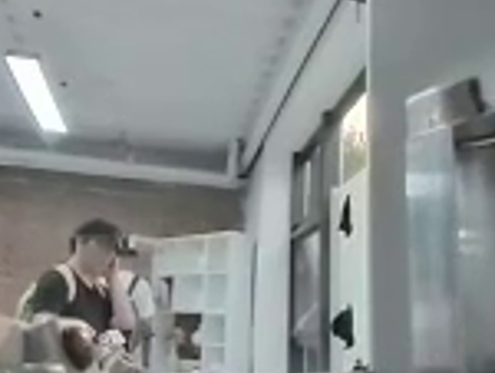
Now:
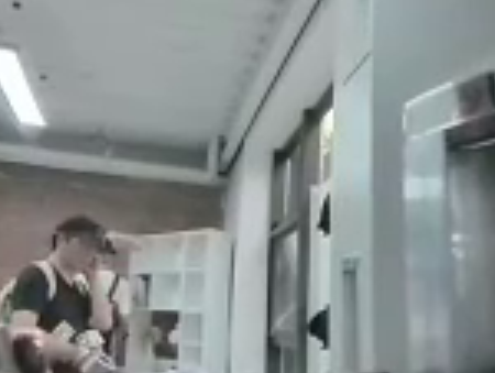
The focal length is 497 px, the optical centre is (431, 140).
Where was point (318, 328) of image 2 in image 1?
[341, 328]
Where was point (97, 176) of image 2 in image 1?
[118, 181]
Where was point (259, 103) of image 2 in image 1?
[278, 106]
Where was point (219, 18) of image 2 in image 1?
[238, 23]
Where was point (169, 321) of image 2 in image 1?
[192, 323]
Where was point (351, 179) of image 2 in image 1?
hidden
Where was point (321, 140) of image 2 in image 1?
[340, 141]
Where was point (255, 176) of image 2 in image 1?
[275, 178]
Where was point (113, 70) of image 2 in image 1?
[134, 76]
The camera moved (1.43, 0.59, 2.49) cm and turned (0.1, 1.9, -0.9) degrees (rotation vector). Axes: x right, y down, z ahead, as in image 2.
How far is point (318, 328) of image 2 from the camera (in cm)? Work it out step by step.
In image 1: (341, 328)
Lens distortion: too large to triangulate
Depth by eye ≈ 266.8 cm
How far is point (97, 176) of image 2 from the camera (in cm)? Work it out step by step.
In image 1: (118, 181)
Lens distortion: too large to triangulate
Depth by eye ≈ 402.9 cm
